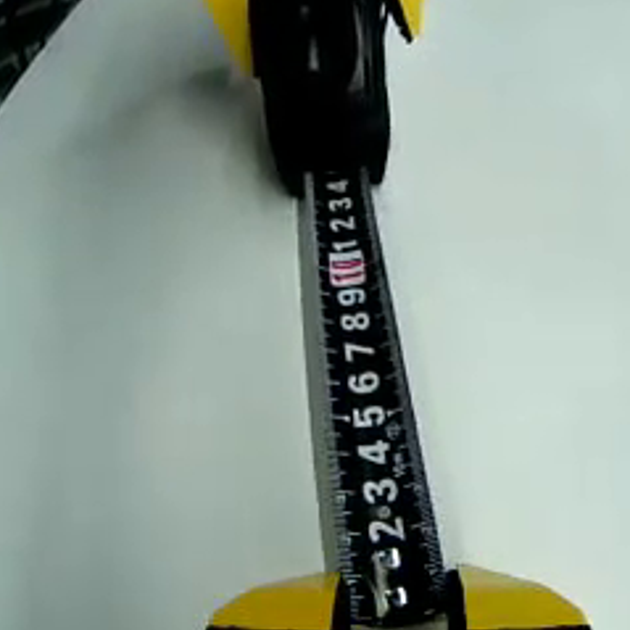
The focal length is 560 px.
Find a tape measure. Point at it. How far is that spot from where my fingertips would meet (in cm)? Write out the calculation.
Where the fingertips would meet: at (399, 569), depth ≈ 12.5 cm
Tape measure: at (375, 488), depth ≈ 12.9 cm
Forward = object depth - fingertip depth = 12.9 - 12.5 = 0.4 cm
Right of the fingertips ≈ -0.6 cm
Down from the fingertips ≈ -2.0 cm
Total distance = sqrt(forward^2 + right^2 + down^2) = sqrt(0.4^2 + (-0.6)^2 + (-2.0)^2) = 2.1 cm
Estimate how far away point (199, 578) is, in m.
0.125
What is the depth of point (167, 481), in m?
0.141
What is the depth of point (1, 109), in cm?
28.4
